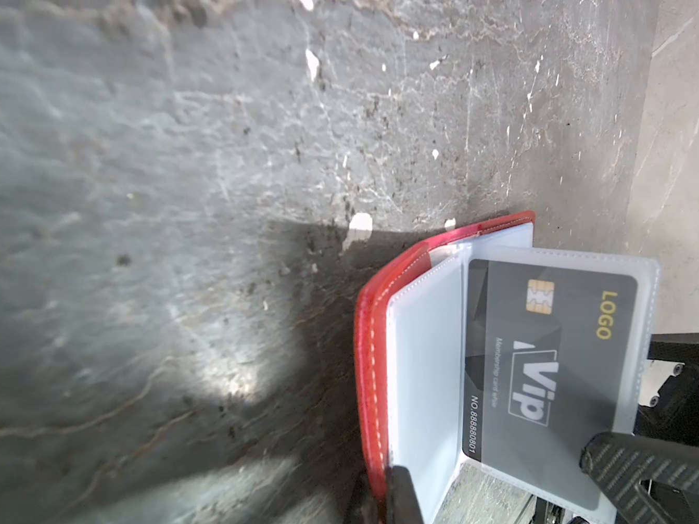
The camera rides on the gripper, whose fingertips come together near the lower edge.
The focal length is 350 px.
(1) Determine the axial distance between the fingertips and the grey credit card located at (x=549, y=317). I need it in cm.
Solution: 4.3 cm
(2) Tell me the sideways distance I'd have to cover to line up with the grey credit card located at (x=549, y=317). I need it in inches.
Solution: 2.3 in to the right
